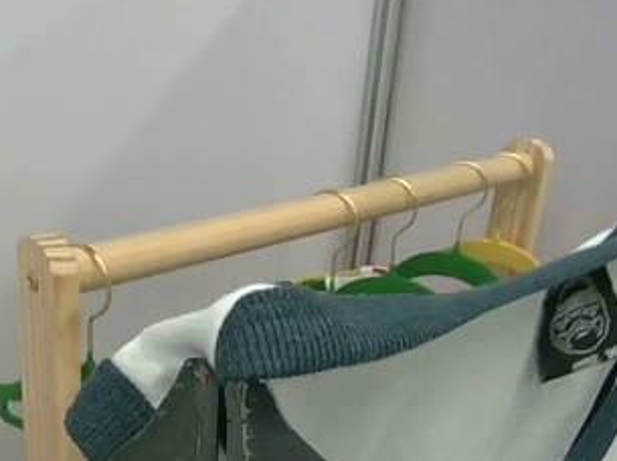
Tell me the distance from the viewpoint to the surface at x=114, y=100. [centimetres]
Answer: 76.5
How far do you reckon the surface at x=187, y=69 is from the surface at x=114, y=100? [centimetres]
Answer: 9.1
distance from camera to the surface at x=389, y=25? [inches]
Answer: 38.5
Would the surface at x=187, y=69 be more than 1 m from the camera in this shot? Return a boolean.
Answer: False
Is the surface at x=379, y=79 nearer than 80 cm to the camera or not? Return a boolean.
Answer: False
